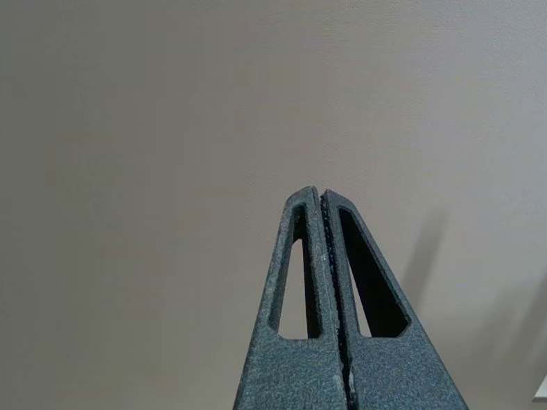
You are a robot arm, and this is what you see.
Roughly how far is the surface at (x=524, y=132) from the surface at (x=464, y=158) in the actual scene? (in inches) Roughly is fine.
roughly 2 inches
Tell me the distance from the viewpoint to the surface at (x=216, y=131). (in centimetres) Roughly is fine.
roughly 41 centimetres
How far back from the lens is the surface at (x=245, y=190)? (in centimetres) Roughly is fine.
roughly 45 centimetres
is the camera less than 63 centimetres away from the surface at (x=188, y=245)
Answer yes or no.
yes
